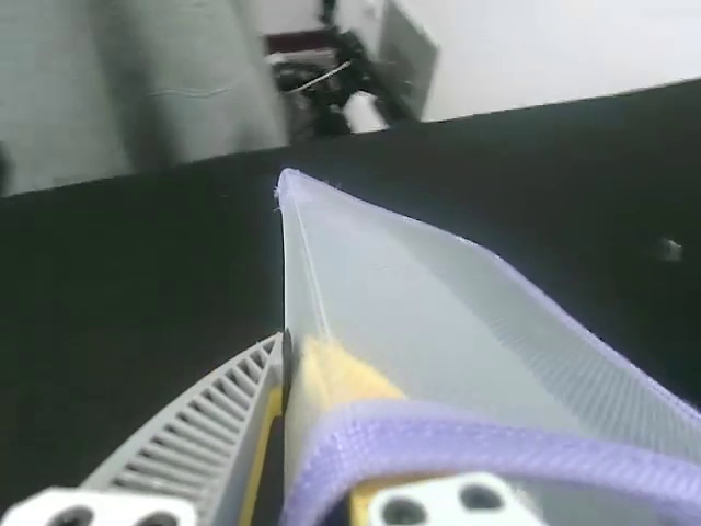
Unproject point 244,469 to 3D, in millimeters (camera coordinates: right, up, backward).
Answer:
(-17, -39, -92)

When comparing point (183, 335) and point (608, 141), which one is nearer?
point (183, 335)

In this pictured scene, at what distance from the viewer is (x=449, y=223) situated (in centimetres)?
36.6

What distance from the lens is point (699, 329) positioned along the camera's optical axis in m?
0.33

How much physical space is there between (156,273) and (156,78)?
22.3 centimetres

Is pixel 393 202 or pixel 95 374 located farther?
pixel 393 202

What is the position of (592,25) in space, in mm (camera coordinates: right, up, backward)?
(347, 316, -684)

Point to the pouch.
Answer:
(438, 317)

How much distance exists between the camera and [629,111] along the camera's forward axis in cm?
45.3

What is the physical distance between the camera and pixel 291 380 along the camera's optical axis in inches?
4.94

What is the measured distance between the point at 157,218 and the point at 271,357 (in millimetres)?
261

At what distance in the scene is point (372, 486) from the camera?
0.08 metres

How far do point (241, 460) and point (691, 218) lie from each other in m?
0.42

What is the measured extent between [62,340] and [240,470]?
0.828 feet

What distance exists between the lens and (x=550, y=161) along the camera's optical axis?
0.41m

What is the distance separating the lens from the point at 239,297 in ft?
1.05

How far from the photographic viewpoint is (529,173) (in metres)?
0.40
